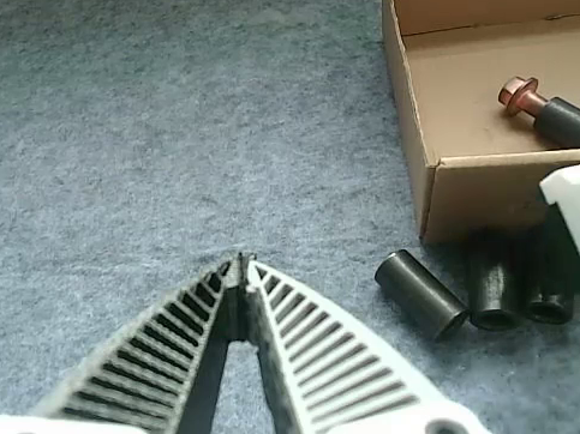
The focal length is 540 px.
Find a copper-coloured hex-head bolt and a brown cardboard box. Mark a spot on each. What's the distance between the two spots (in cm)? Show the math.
Copper-coloured hex-head bolt: at (518, 95), depth ≈ 25.6 cm
Brown cardboard box: at (546, 5), depth ≈ 30.4 cm
Offset in the image plane ≈ 6.9 cm
Depth offset = 30.4 - 25.6 = 4.8 cm
Straight-line distance = √(offset in the image plane² + depth offset²) = √(6.9² + 4.8²) = 8.4 cm
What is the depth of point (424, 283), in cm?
20.5
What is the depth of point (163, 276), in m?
0.243
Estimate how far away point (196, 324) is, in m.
0.108
